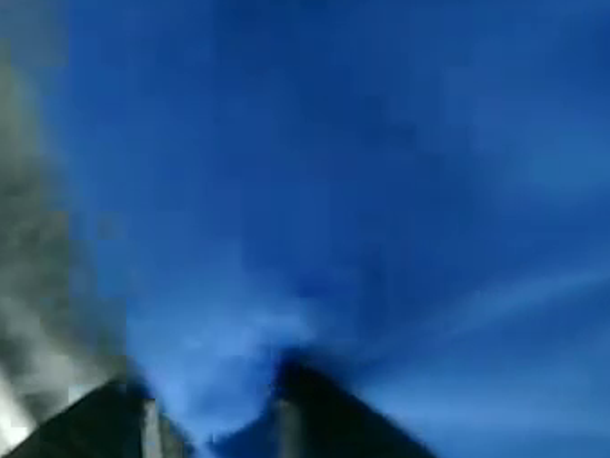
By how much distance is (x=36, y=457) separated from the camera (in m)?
0.099

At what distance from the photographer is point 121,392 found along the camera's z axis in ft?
0.375

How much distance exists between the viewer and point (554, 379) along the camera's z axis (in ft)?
0.398

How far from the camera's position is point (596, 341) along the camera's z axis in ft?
0.394

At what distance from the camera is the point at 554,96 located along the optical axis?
0.102m

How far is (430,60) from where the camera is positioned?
98 mm
